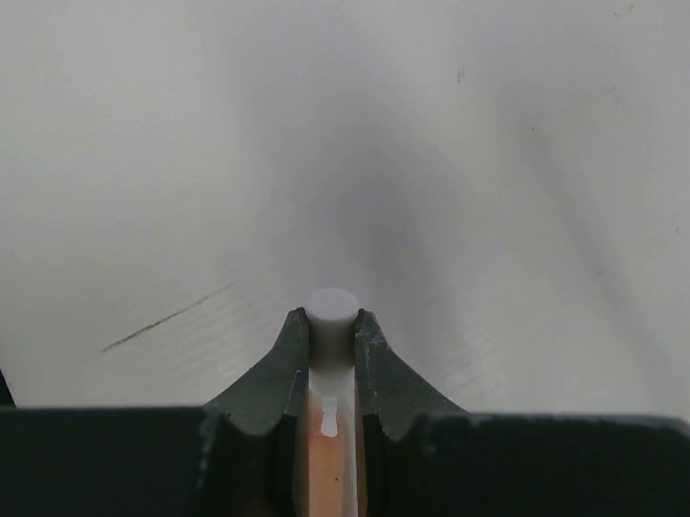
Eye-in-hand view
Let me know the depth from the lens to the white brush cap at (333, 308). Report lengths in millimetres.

136

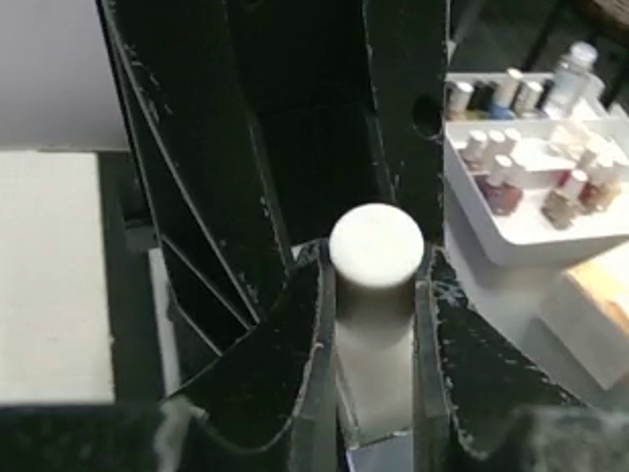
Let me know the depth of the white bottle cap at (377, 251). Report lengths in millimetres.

134

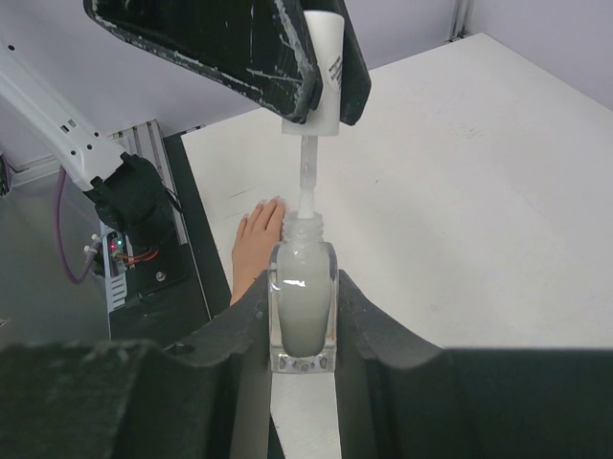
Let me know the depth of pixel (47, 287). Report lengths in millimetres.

547

